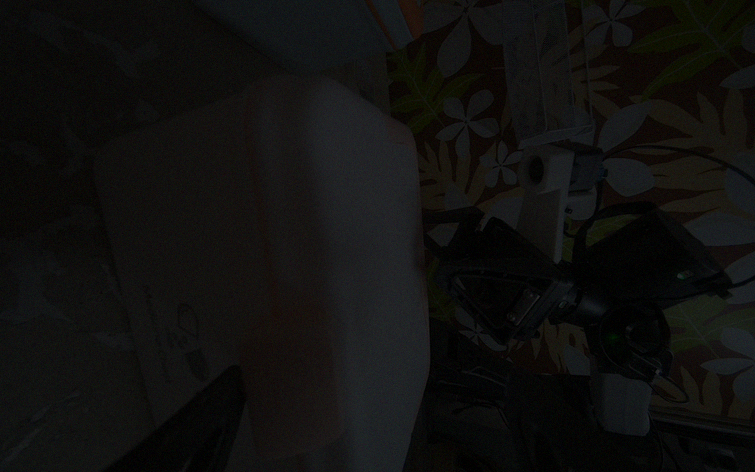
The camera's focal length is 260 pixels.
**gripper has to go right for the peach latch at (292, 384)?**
nope

